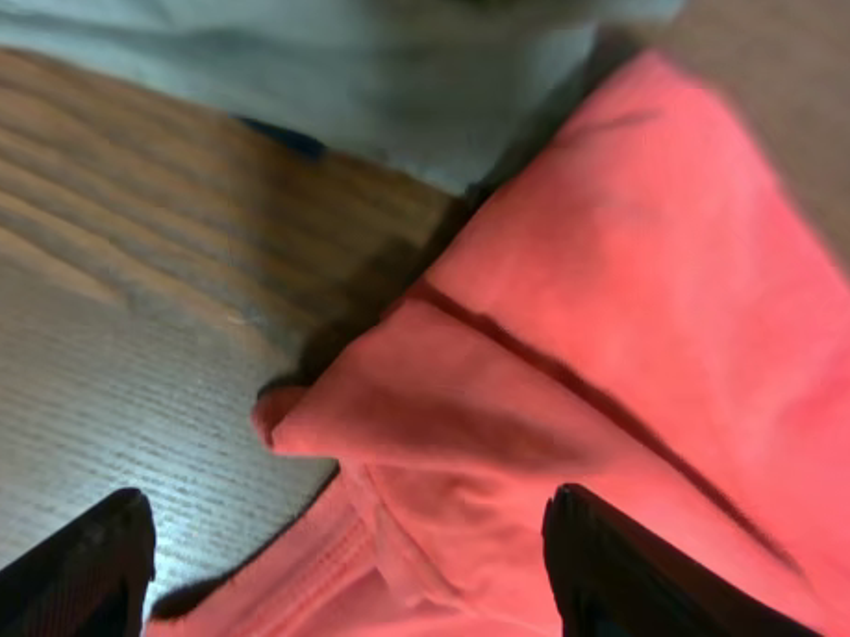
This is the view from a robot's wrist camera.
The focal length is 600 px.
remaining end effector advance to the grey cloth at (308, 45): 105 millimeters.
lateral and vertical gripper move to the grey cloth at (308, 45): Left 11 millimeters / up 64 millimeters.
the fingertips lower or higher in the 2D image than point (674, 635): Higher.
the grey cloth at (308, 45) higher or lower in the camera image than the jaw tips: Higher.
